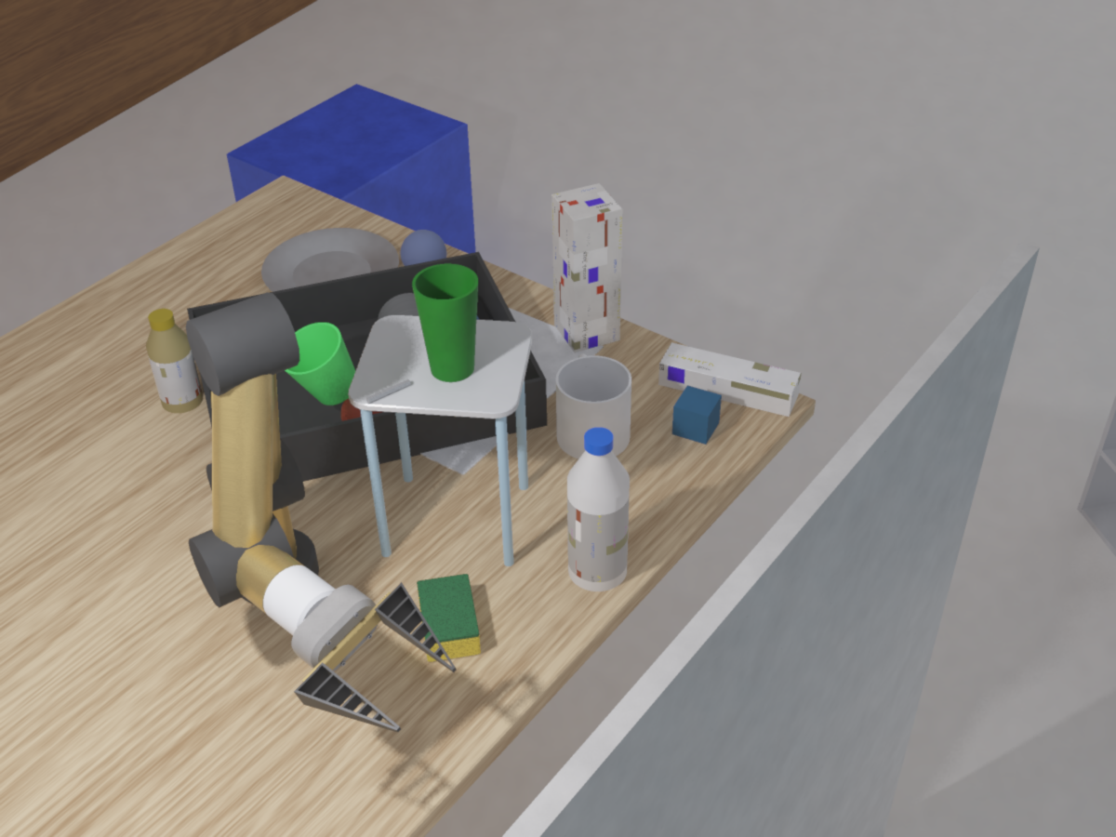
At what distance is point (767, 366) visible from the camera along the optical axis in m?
1.68

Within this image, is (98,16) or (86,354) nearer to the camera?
(86,354)

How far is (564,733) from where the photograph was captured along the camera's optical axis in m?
2.29

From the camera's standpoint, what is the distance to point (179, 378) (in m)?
1.65

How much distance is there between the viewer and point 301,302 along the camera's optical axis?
1779 millimetres

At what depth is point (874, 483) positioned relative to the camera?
3.995 ft

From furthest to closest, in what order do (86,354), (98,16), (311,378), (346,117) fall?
(98,16) → (346,117) → (86,354) → (311,378)

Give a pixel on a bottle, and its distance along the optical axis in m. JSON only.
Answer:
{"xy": [172, 364], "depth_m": 1.637}

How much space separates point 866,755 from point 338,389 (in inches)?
32.76

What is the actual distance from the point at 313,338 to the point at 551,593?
1.458 ft

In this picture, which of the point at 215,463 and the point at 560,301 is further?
the point at 560,301

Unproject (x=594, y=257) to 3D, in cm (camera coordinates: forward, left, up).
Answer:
(168.2, -4.7, 20.6)

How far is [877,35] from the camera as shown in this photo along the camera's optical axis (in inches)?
173.27

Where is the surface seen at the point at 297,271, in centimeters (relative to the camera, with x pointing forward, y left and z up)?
(192.4, 38.1, 21.5)

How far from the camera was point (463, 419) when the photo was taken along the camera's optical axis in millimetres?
1608

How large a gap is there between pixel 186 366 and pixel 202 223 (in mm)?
456

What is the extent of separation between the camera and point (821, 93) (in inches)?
161.10

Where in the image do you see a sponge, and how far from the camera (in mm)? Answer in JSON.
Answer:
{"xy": [450, 615], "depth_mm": 1378}

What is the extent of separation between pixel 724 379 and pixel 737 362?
0.04 metres
